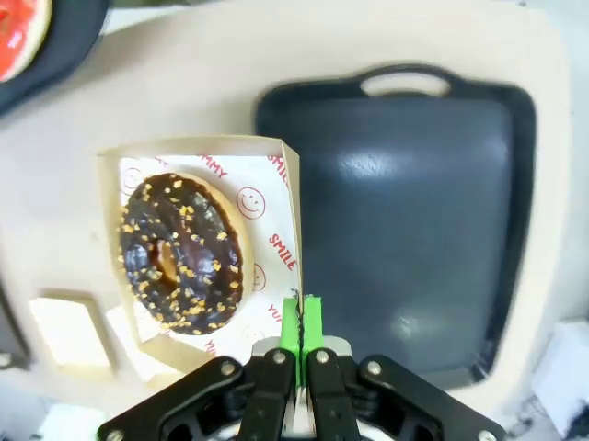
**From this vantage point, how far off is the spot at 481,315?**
14.6 inches

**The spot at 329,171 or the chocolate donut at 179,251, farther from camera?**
the spot at 329,171

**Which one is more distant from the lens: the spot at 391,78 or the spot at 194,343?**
the spot at 391,78

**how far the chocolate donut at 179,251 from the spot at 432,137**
10.2 inches

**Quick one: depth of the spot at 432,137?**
12.0 inches

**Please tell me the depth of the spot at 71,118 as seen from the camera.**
12.5 inches

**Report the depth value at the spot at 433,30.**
10.8 inches

